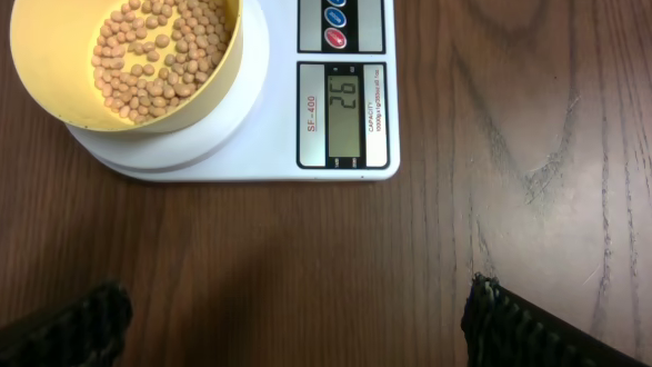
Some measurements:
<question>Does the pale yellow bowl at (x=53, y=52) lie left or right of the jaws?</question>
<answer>Horizontally, the pale yellow bowl at (x=53, y=52) is offset from the gripper to the left.</answer>
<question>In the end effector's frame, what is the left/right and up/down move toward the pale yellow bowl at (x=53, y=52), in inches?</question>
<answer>In the tool frame, pointing the fingers straight at the pale yellow bowl at (x=53, y=52) calls for a shift of 5.3 in to the left and 1.8 in up.</answer>
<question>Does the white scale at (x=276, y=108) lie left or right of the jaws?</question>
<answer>Horizontally, the white scale at (x=276, y=108) is offset from the gripper to the left.</answer>
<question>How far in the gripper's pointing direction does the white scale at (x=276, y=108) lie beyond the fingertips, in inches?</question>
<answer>For the fingertips to be even with the white scale at (x=276, y=108), the arm must advance 5.7 in.</answer>
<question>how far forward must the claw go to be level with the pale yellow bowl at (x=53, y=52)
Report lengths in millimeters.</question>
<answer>Moving straight along its axis, the tool tip reaches the level of the pale yellow bowl at (x=53, y=52) after 135 mm.</answer>
